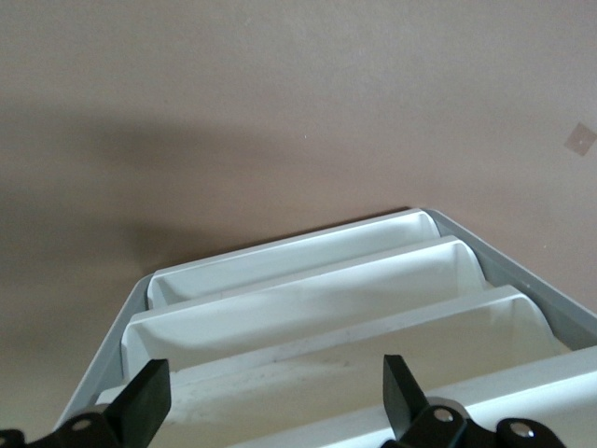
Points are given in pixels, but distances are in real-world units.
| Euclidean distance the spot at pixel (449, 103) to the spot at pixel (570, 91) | 118 millimeters |
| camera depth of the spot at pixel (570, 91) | 328 millimeters |
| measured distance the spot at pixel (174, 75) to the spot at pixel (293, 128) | 100 millimeters |
